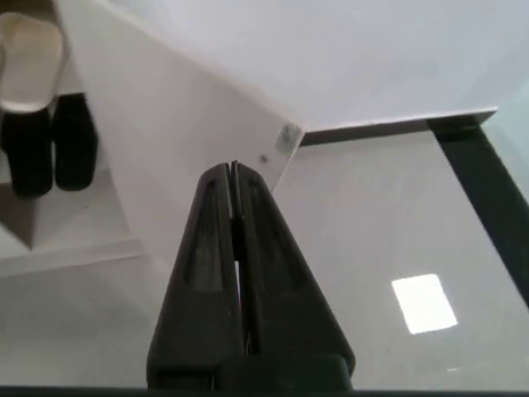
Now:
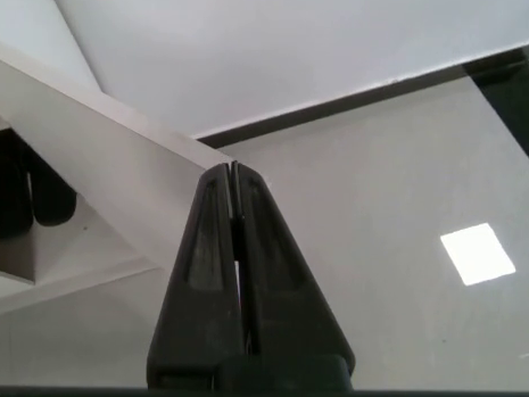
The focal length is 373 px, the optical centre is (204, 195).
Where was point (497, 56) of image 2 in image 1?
[456, 118]
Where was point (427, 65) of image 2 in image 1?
[399, 115]
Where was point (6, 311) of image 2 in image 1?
out of view
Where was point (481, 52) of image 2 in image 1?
[443, 112]
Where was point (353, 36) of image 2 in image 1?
[343, 79]
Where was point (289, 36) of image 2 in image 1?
[291, 69]
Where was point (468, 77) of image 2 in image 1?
[430, 132]
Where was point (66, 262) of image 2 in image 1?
[63, 235]
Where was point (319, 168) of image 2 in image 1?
[299, 188]
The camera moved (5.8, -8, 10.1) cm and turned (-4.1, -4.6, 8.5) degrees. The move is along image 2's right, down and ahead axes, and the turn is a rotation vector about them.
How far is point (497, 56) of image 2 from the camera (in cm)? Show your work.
Same point in image 1: (456, 118)
Lens distortion: small
Corrected for the turn = (456, 118) rotated by (4.1, 4.6, -8.5) degrees = (491, 42)
Disparity in y = 42 - 56 = -14 px
Pixels from centre = 42 - 195 = -153 px
Depth = (focal length × move down - pixels from centre × move ahead) / disparity = (373 × (-8) - (-153) × 10.1) / (-14) = (-2984 - (-1545.3)) / (-14) = -1438.7 / (-14) = 102.8 cm
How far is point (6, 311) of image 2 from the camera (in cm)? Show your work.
Same point in image 1: out of view, so can't triangulate
Depth ≈ 99.2 cm
